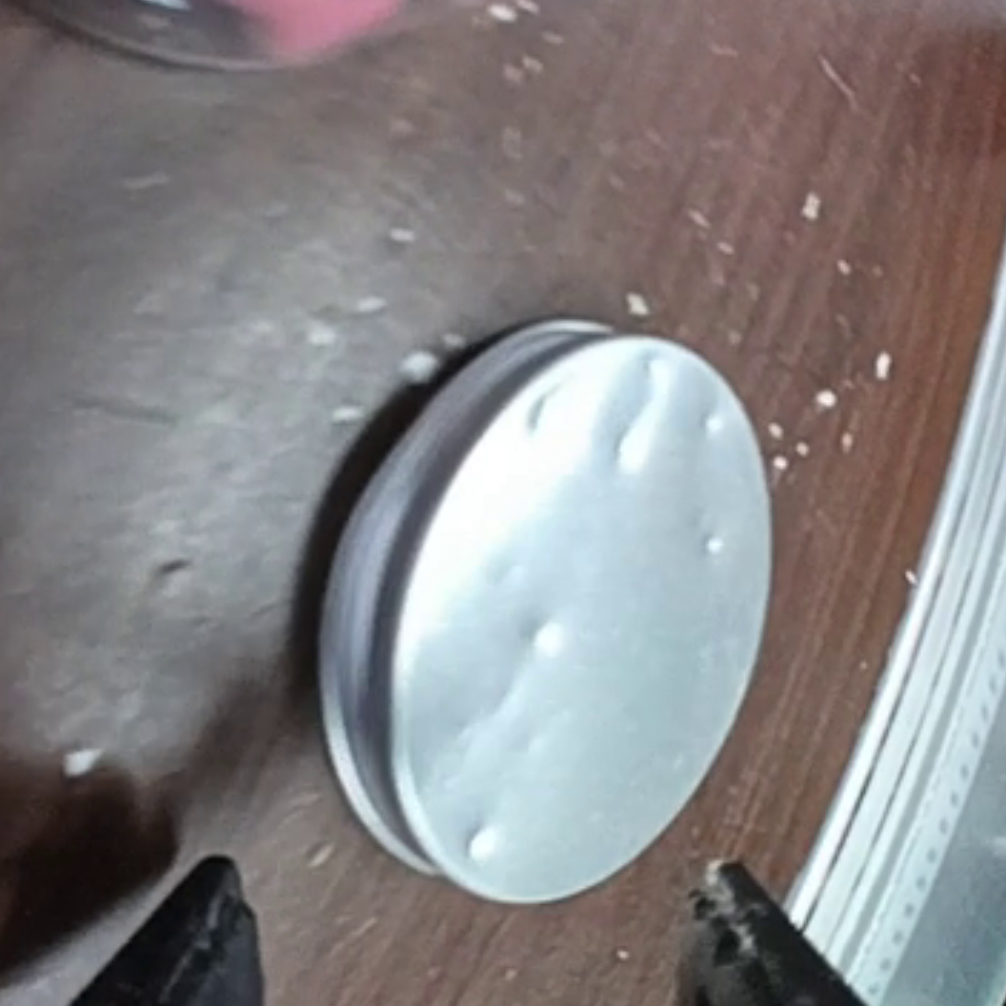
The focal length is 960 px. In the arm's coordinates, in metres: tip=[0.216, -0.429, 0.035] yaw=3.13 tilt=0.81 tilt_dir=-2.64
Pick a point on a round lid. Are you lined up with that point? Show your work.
Round lid: at (547, 590)
Going straight down, the gripper lands at: (322, 820)
Offset right in the image ≈ 0.027 m
Offset up in the image ≈ 0.029 m
Image right, in the arm's axes = (cos(yaw), sin(yaw)) = (cos(3.13), sin(3.13)) = (-1.000, 0.012)
Image up, in the arm's axes = (-sin(yaw), cos(yaw)) = (-0.012, -1.000)
Move = offset right · image right + offset up · image up = 0.027 · (-1.000, 0.012) + 0.029 · (-0.012, -1.000) = (-0.027, -0.029) m
New position = tip + move = (0.216, -0.429) + (-0.027, -0.029) = (0.189, -0.458) m
Length of the move = √((-0.027)² + (-0.029)²) = 0.040 m
Lined up (within 0.02 m)? 0.040 ≥ 0.02, so no
